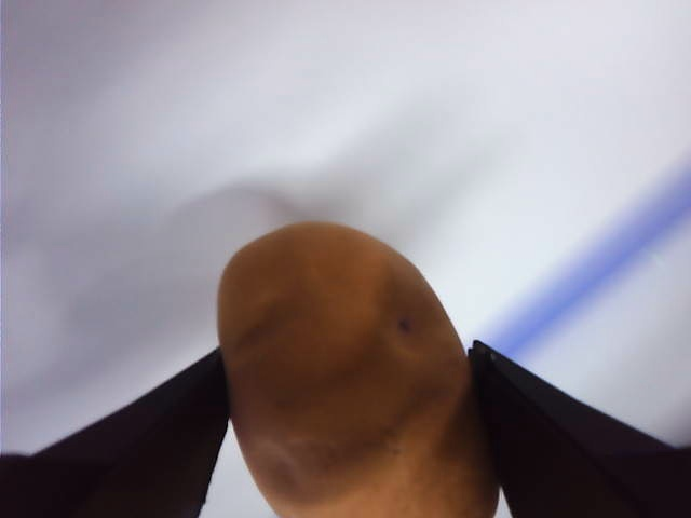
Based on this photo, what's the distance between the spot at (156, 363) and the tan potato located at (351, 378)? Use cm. A straight line from the spot at (156, 363) to the tan potato located at (351, 378) would be 10.1 cm long.
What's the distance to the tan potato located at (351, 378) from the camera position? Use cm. The tan potato located at (351, 378) sits 9.4 cm from the camera.
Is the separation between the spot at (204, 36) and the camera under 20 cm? Yes.
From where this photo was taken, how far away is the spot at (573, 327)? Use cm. Measured from the camera, the spot at (573, 327) is 21.3 cm away.
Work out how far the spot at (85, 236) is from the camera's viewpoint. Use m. Seen from the camera, the spot at (85, 236) lies at a depth of 0.153 m.
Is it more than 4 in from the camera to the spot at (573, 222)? Yes.
